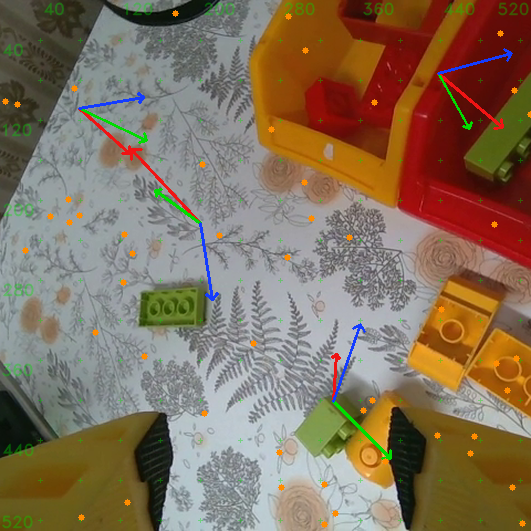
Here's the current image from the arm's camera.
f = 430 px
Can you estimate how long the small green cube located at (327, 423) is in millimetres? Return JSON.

{"result_mm": 41}

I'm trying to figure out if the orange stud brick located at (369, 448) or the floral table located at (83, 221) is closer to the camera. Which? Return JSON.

{"result": "orange stud brick"}

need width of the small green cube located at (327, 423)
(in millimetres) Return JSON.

{"result_mm": 27}

